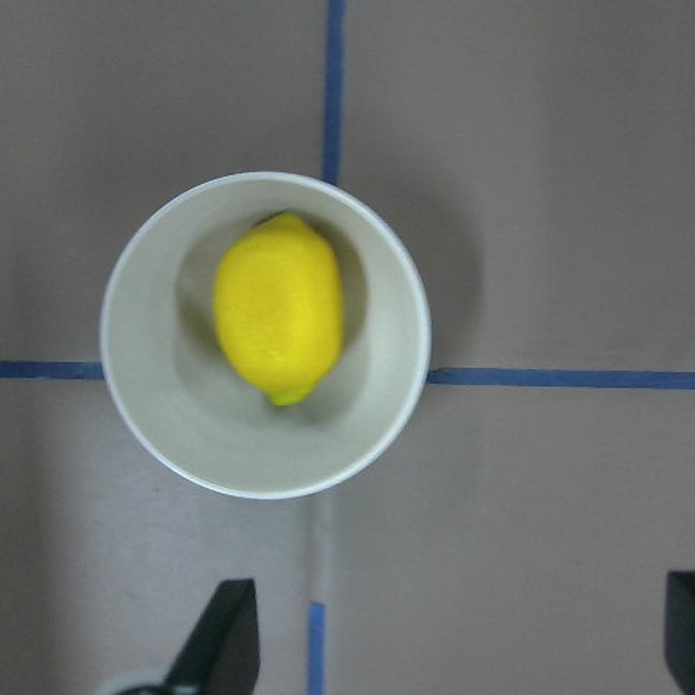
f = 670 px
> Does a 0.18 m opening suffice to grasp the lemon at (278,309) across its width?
yep
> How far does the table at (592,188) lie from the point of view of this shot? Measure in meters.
Approximately 0.370 m.
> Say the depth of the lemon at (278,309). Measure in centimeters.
Around 32.5 cm.
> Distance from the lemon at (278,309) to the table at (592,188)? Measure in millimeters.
Close to 184 mm.
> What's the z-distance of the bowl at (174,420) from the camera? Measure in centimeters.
34.2 cm.
